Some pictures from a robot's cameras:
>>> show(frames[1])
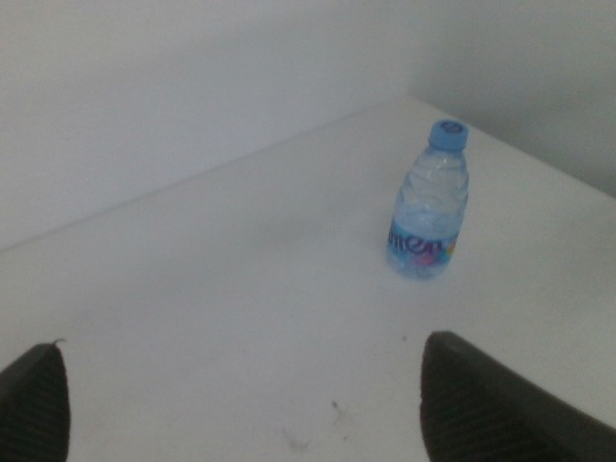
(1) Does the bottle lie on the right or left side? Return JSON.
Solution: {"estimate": "right"}
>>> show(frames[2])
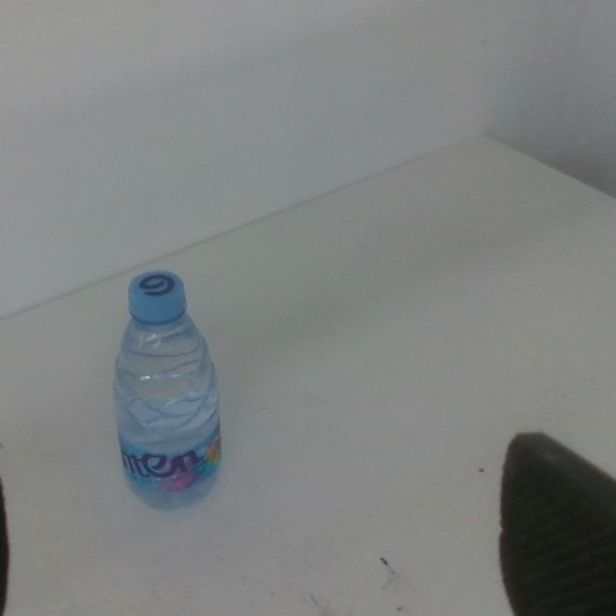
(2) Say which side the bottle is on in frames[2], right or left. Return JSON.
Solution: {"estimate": "left"}
